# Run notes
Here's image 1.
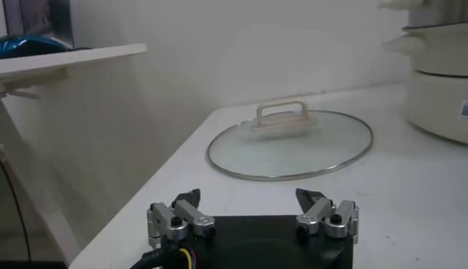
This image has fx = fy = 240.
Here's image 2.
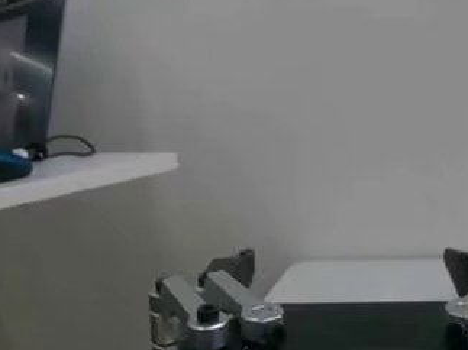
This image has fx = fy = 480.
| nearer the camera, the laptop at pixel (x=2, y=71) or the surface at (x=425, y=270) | surface at (x=425, y=270) |
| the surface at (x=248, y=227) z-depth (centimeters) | 80 |
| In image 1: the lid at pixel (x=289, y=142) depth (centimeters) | 42 |
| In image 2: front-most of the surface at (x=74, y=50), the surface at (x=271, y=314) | surface at (x=271, y=314) |
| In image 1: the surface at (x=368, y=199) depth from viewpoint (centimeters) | 25 |
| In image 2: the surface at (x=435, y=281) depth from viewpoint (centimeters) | 60 |
